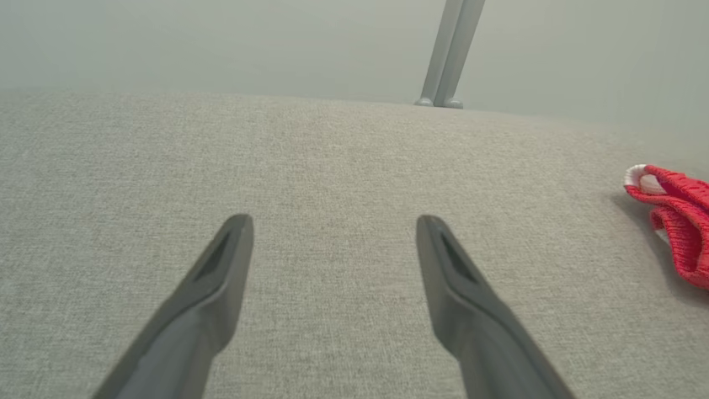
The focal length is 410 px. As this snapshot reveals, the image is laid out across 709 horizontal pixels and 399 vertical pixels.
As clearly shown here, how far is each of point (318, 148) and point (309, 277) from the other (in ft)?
0.435

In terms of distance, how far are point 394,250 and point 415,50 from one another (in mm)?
576

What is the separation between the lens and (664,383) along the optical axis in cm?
20.2

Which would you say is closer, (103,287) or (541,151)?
(103,287)

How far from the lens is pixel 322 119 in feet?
1.220

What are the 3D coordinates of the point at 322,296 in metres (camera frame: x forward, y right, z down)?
(0.206, -0.016, 0.049)

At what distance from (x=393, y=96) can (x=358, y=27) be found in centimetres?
14.5

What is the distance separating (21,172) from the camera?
0.812ft

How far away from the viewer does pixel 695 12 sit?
2.612ft

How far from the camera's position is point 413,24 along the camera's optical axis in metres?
0.701

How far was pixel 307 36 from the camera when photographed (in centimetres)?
67.7

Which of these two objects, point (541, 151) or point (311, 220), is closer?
point (311, 220)

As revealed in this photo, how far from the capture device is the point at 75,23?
1.929 feet

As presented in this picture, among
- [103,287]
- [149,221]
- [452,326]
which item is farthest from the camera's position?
[149,221]

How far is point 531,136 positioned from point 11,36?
73.8 cm

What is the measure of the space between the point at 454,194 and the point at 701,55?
0.895 m

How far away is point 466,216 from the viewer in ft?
0.907

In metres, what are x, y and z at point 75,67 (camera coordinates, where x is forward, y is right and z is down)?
(0.624, -0.450, -0.214)

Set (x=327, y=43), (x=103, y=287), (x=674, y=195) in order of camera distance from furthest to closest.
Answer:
(x=327, y=43) > (x=674, y=195) > (x=103, y=287)

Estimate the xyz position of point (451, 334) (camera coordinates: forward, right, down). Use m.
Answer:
(0.083, 0.019, 0.027)

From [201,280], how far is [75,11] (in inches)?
27.55

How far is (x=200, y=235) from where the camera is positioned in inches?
8.89

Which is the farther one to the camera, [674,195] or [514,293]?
[674,195]
